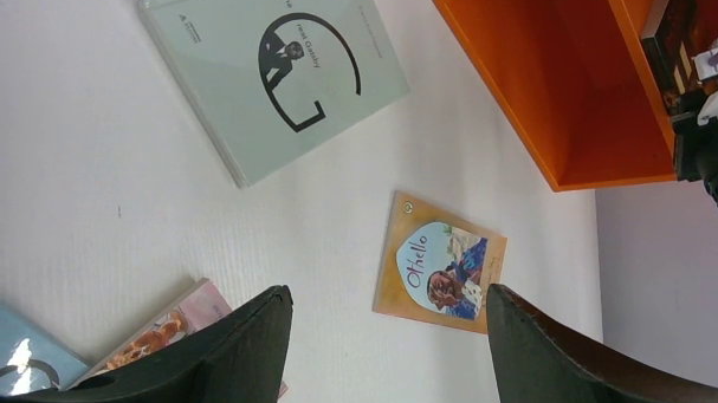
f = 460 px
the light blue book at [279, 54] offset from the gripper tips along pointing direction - 0.287 meters
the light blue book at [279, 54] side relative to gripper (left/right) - left
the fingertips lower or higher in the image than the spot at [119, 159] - lower
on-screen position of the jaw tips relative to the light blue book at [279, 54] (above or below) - below
